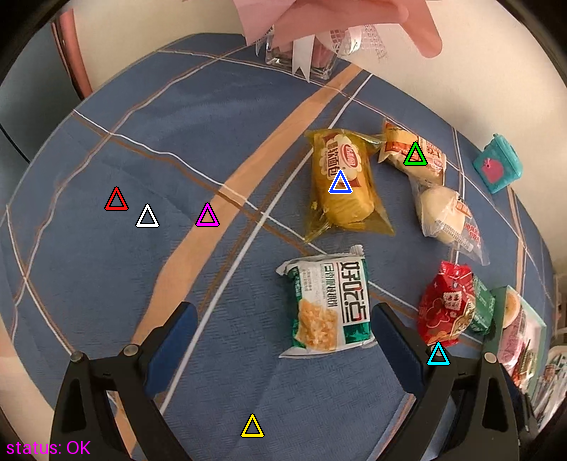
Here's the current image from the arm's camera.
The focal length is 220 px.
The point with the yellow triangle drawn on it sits 115 mm from the camera.
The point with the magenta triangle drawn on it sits 162 mm from the camera.
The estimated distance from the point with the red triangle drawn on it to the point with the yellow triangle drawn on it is 220 mm.
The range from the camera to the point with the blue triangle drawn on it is 140 mm.
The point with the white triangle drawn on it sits 154 mm from the camera.
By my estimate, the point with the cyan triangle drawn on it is 61 mm from the camera.
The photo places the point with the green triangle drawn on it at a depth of 179 mm.
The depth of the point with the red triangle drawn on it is 154 mm.
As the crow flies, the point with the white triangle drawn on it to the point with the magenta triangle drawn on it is 53 mm.
